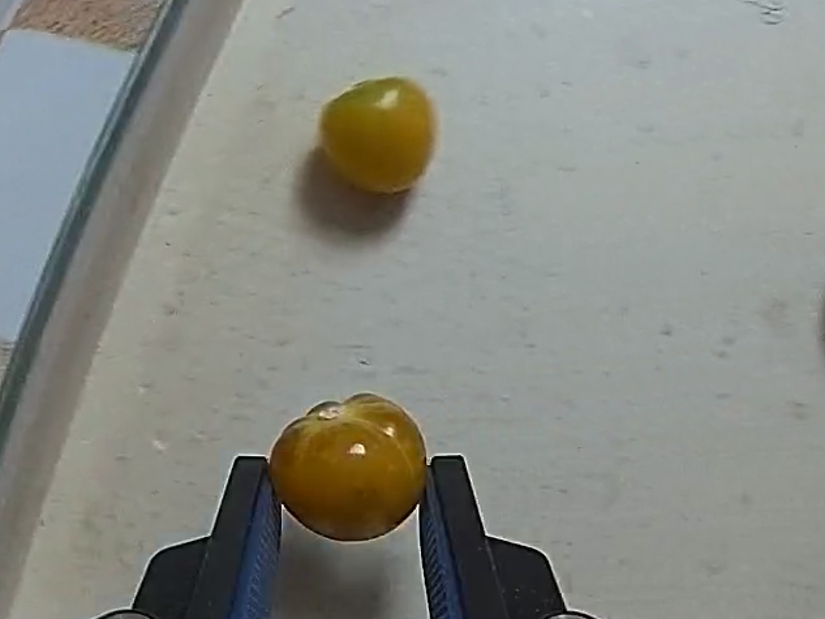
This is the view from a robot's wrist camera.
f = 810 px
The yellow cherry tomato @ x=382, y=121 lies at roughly 14.6 cm from the camera.
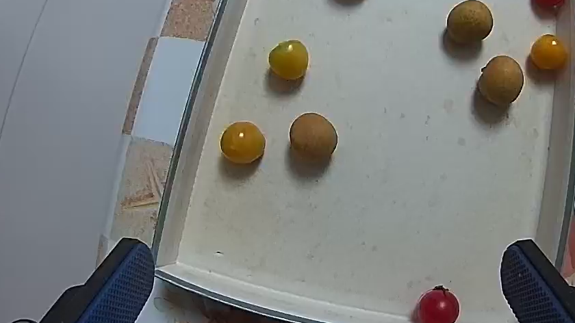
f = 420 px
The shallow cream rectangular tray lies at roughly 23.1 cm from the camera.
